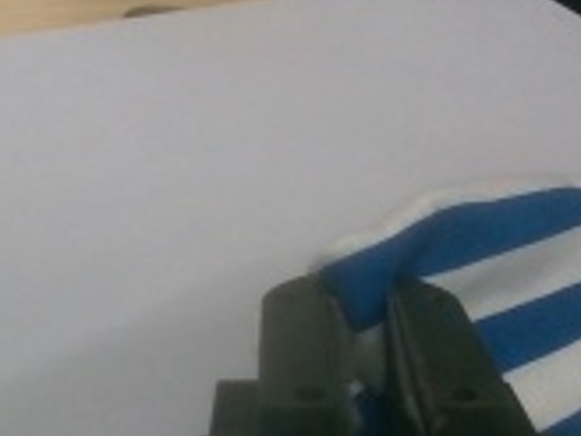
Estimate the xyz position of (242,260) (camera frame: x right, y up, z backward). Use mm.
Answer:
(-15, -14, -242)

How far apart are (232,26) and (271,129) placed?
3.26 inches

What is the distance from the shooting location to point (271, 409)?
7.8 centimetres

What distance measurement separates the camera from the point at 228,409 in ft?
0.28

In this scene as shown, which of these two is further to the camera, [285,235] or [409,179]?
[409,179]

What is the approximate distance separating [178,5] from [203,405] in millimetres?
281

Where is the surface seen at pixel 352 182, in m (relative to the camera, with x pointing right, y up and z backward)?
(0.023, 0.013, -0.291)

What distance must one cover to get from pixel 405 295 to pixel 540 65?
341 millimetres

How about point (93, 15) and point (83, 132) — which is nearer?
point (83, 132)

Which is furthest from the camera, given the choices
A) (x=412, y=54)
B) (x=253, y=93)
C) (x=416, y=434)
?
(x=412, y=54)

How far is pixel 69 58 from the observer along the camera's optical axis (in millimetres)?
313

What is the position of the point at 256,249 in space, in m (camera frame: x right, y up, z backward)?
(-0.011, -0.011, -0.248)

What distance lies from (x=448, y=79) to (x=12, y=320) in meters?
0.25

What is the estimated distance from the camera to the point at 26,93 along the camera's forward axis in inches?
11.25

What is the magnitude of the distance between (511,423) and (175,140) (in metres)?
0.22

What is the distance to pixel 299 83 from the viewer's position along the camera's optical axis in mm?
340

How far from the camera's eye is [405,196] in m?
0.29

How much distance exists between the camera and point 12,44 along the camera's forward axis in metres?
0.31

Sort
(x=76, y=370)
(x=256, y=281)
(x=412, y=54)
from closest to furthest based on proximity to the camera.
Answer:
(x=76, y=370)
(x=256, y=281)
(x=412, y=54)

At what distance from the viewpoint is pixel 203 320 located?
219 millimetres

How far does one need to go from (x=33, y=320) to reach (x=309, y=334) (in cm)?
13.3

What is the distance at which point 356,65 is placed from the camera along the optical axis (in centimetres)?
36.6

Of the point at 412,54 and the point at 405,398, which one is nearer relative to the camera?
the point at 405,398
